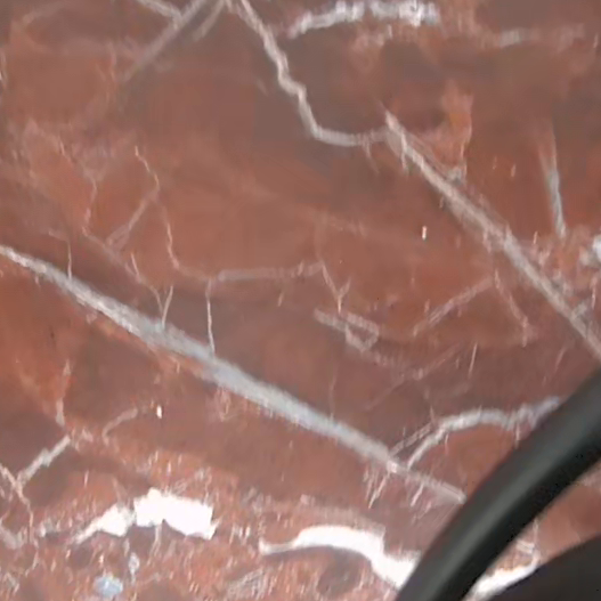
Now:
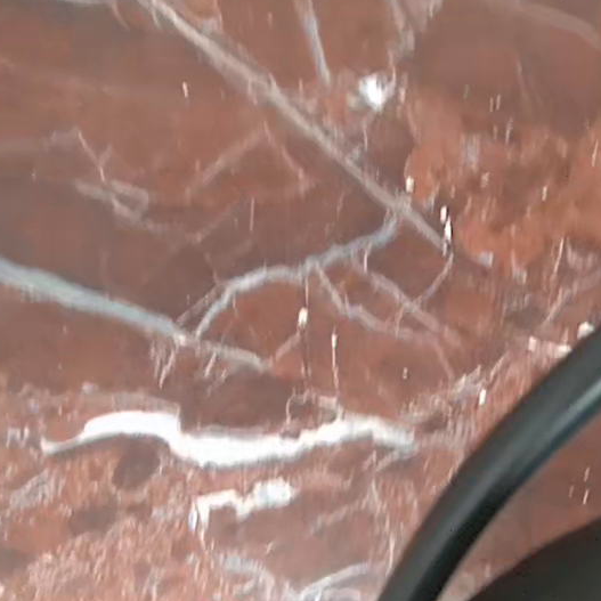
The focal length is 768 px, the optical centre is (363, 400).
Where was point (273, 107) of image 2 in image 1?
[505, 257]
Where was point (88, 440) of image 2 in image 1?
[300, 547]
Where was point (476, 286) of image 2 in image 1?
out of view
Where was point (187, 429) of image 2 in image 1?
[389, 551]
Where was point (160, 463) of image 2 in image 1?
[361, 579]
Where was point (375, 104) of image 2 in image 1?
out of view
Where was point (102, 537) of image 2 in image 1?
out of view
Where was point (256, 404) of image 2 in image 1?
hidden
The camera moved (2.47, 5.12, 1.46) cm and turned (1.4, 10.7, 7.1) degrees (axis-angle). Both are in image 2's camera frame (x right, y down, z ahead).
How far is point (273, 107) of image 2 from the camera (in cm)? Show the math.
In image 1: (505, 257)
Lens distortion: small, but non-square pixels can throw off triangulation
Depth by eye ≈ 26.8 cm
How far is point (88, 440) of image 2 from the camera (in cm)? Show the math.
In image 1: (300, 547)
Lens distortion: small, but non-square pixels can throw off triangulation
Depth by eye ≈ 26.1 cm
